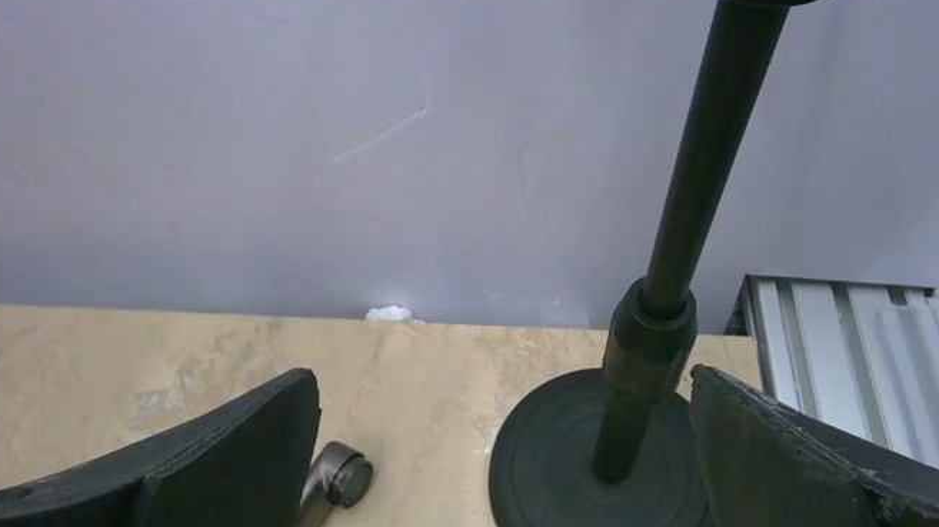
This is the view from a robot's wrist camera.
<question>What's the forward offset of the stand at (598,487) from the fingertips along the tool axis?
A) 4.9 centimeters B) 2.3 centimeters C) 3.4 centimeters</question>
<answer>A</answer>
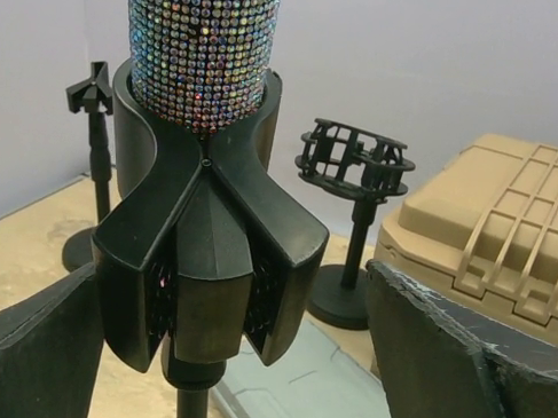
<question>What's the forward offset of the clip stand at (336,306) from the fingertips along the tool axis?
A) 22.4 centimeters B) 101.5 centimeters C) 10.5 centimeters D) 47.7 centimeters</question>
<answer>A</answer>
